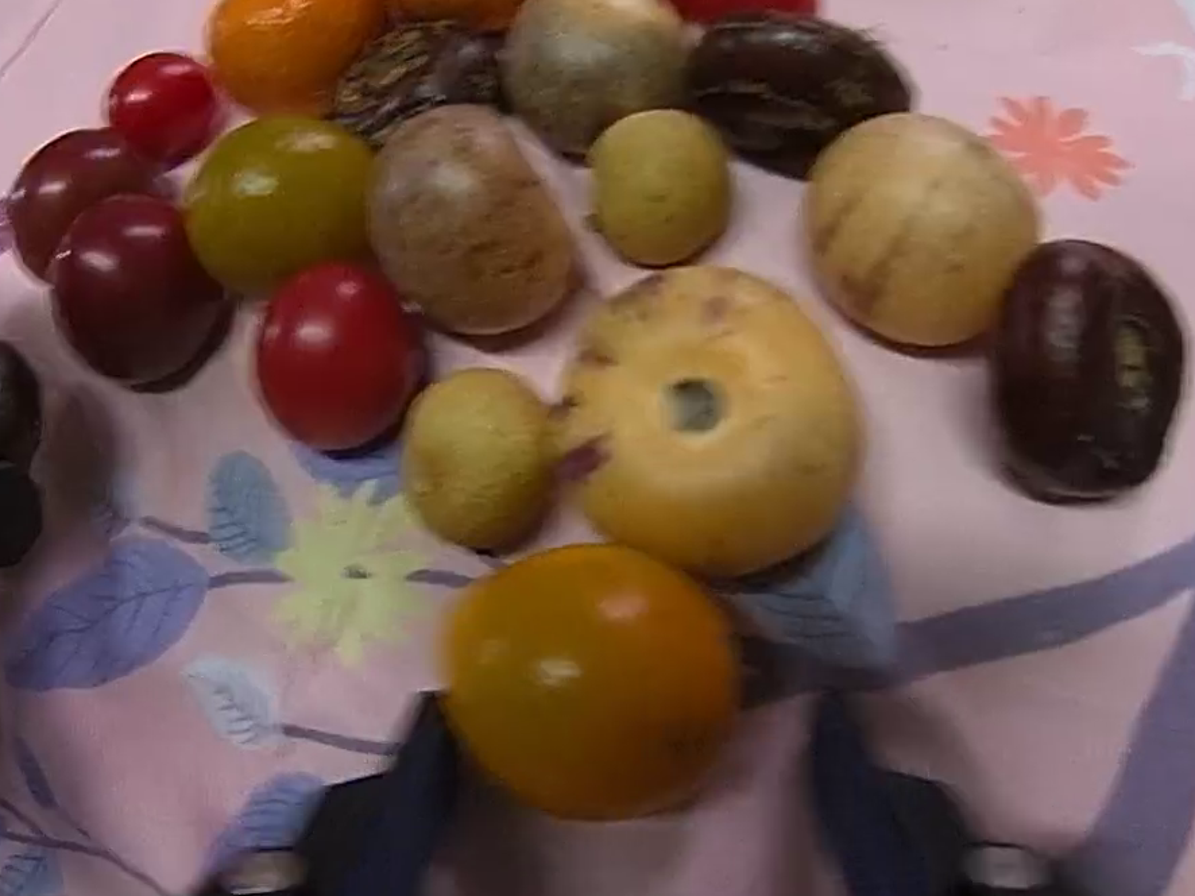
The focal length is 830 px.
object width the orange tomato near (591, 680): 4 cm
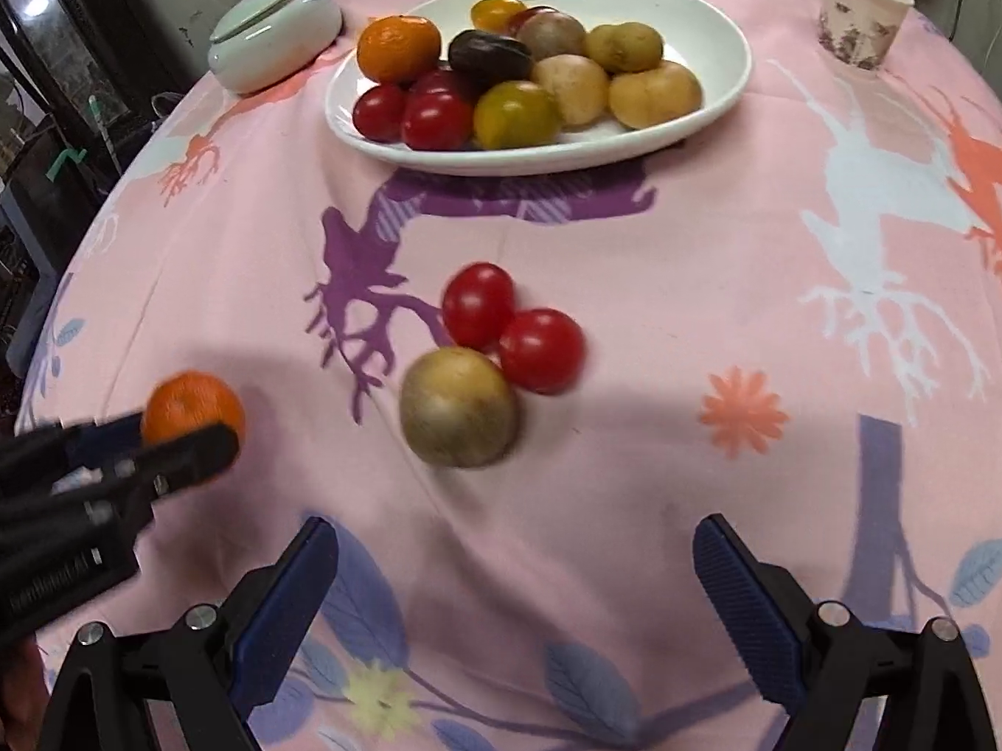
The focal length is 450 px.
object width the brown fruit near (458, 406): 4 cm
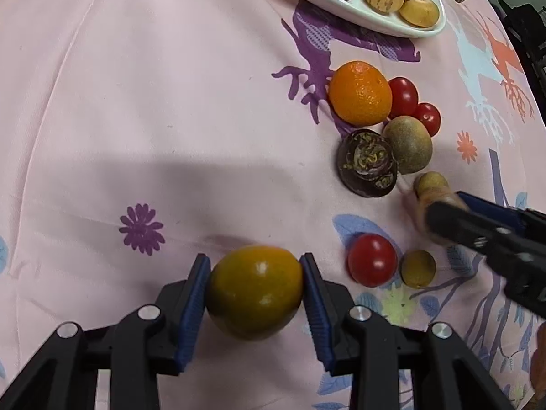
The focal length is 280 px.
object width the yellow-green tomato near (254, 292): 4 cm
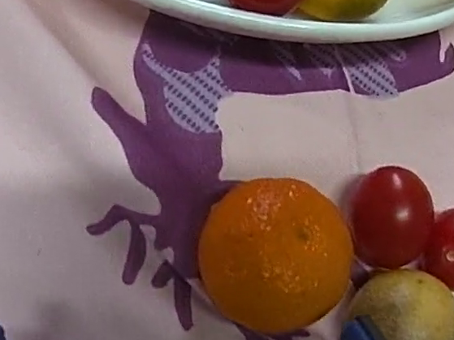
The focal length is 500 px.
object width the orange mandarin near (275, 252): 4 cm
